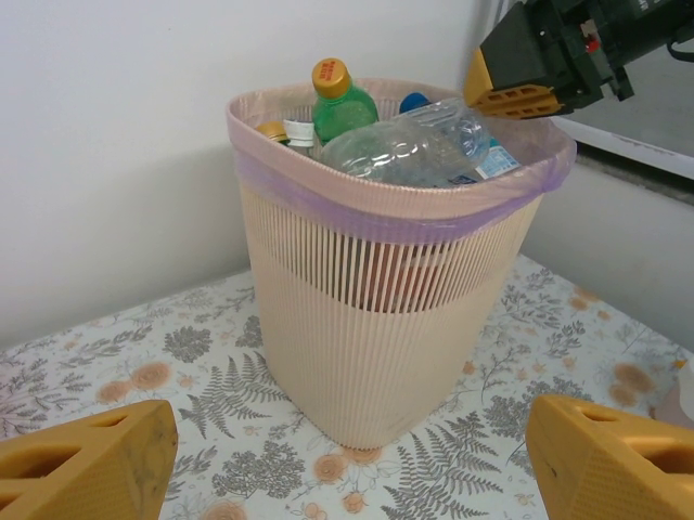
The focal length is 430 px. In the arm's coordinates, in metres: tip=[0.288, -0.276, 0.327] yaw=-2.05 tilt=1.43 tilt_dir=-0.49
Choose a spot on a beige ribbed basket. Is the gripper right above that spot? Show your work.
Beige ribbed basket: at (378, 325)
Where the gripper would land: below the image
Offset right in the image ~ 0.030 m
Offset up in the image ~ 0.180 m
Image right, in the arm's axes = (cos(yaw), sin(yaw)) = (cos(-2.05), sin(-2.05)) = (-0.461, -0.887)
Image up, in the arm's axes = (-sin(yaw), cos(yaw)) = (0.887, -0.461)
Move = offset right * image right + offset up * image up = 0.030 * (-0.461, -0.887) + 0.180 * (0.887, -0.461) = (0.146, -0.110) m
Target = tip + move = (0.288, -0.276) + (0.146, -0.110) = (0.434, -0.386) m
Distance to move = sqrt(0.146**2 + (-0.110)**2) = 0.183 m
Lined up (within 0.02 m)? 0.183 >= 0.02, so no
